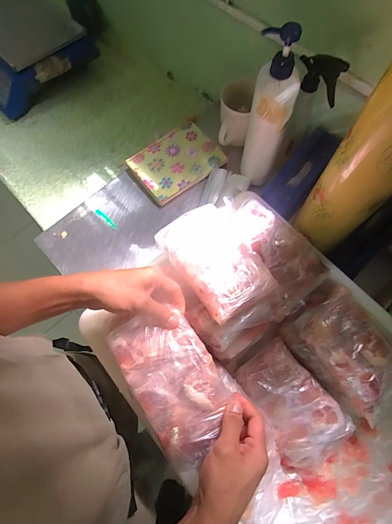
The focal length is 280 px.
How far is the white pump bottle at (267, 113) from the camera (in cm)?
52.1
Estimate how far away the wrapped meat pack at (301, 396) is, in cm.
46.4
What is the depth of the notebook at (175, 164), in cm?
66.2
